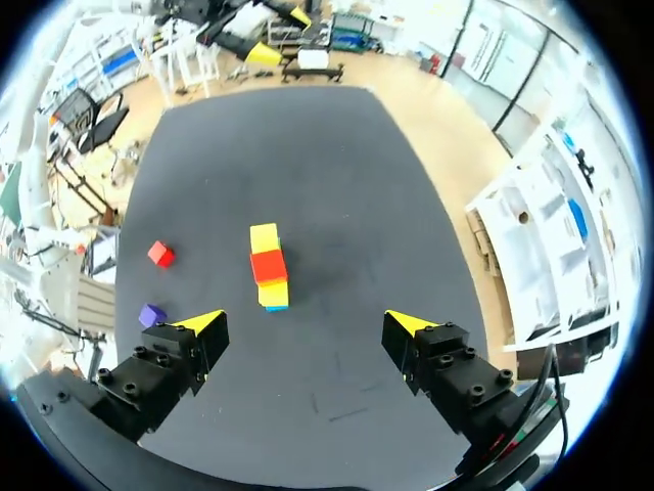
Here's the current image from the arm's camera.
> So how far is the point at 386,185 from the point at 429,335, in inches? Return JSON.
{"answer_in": 14.9}
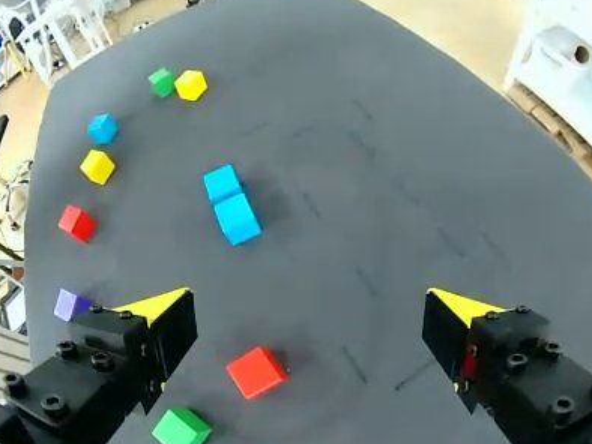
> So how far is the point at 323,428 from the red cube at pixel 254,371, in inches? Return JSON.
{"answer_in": 2.8}
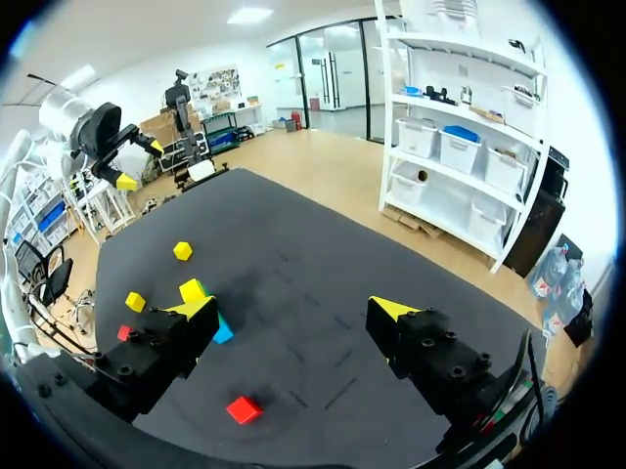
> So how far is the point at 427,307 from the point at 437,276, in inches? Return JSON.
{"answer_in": 3.0}
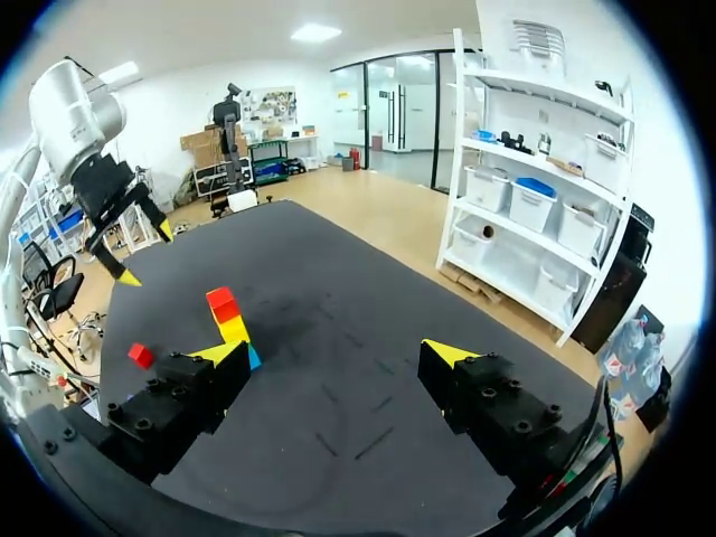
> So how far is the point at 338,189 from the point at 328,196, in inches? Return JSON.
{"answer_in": 11.4}
